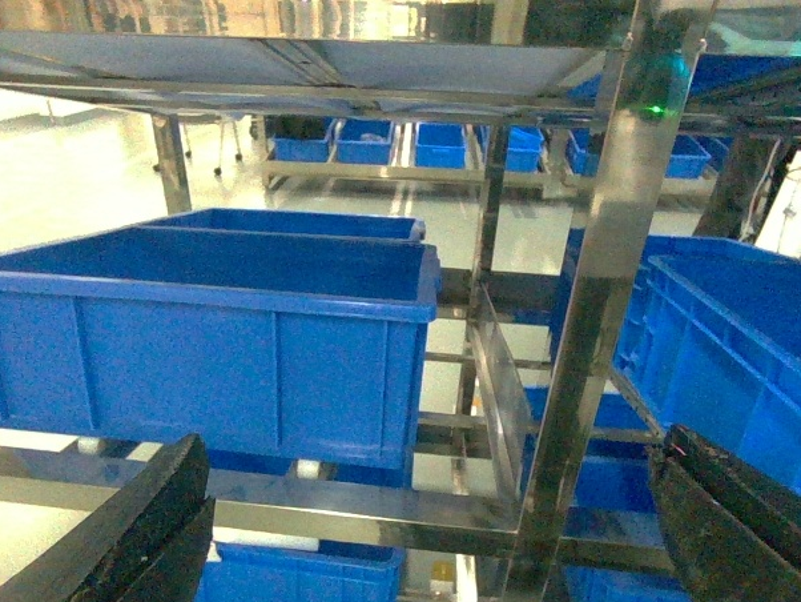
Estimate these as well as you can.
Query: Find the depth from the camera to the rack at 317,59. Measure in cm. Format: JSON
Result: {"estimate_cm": 39.7}
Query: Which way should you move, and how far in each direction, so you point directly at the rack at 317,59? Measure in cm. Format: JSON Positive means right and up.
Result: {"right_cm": -5.8, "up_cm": 4.2}
